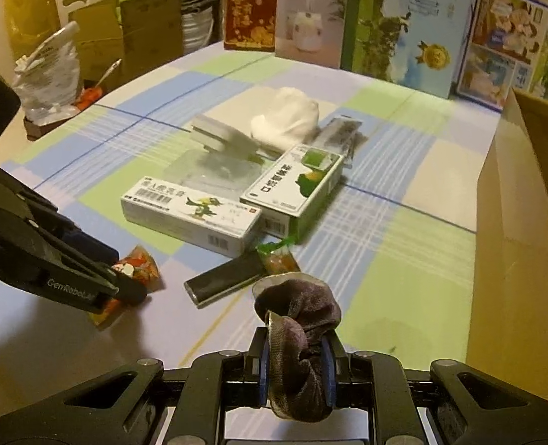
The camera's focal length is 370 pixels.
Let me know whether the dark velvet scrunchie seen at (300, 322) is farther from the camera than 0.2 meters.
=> No.
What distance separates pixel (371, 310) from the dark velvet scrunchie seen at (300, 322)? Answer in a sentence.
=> The straight-line distance between pixel (371, 310) and the dark velvet scrunchie seen at (300, 322) is 0.150 meters.
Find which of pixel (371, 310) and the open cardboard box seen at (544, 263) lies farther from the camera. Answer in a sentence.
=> Of pixel (371, 310) and the open cardboard box seen at (544, 263), the more remote from the camera is pixel (371, 310).
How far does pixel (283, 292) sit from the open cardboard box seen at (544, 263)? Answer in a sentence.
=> In the real scene, the open cardboard box seen at (544, 263) and pixel (283, 292) are separated by 0.128 meters, point to point.
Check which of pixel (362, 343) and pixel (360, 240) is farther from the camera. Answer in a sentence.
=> Between pixel (362, 343) and pixel (360, 240), the more distant from the lens is pixel (360, 240).
